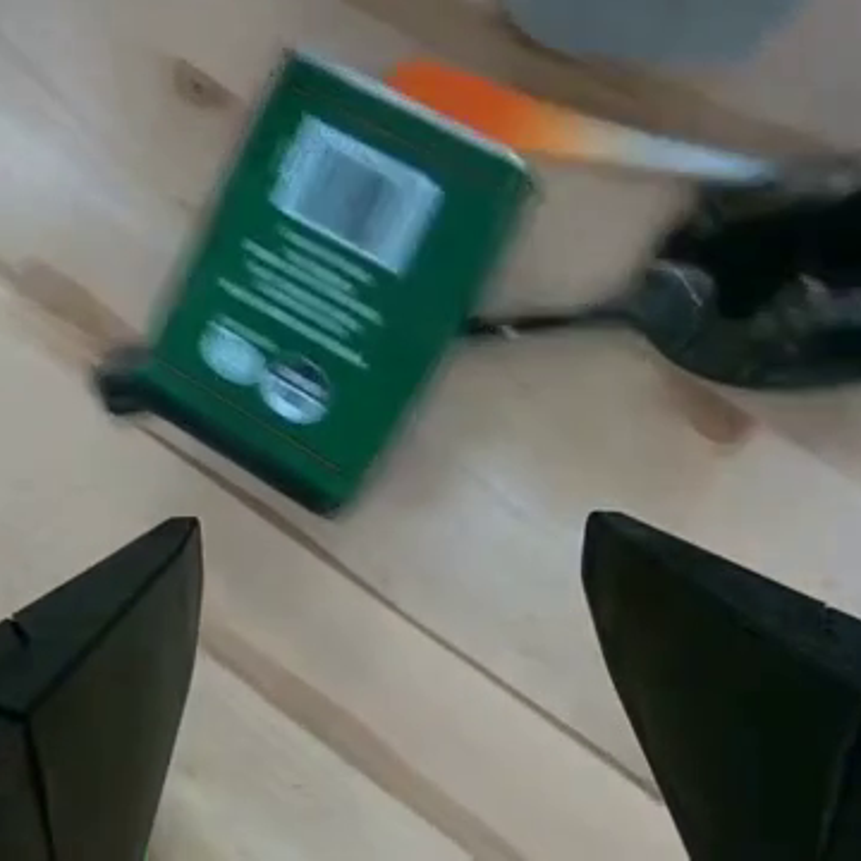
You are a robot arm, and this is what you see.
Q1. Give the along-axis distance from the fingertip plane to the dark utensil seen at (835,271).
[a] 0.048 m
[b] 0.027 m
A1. [a] 0.048 m

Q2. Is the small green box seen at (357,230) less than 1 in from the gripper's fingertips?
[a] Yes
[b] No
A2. [b] No

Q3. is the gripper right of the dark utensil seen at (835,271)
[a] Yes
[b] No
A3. [b] No

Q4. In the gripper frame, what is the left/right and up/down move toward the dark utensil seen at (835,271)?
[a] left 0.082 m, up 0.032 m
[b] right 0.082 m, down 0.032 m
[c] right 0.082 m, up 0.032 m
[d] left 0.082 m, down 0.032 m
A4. [c] right 0.082 m, up 0.032 m

